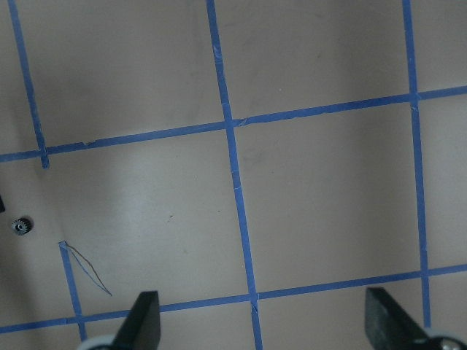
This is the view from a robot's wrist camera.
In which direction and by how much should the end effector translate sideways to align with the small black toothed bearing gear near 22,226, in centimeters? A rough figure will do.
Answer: 30 cm left
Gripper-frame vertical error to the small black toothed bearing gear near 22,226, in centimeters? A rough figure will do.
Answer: 4 cm down
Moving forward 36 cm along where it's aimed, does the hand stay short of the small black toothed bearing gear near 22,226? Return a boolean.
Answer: false
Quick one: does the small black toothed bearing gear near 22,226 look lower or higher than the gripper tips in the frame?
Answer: higher
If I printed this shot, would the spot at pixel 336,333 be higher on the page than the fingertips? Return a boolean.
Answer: false
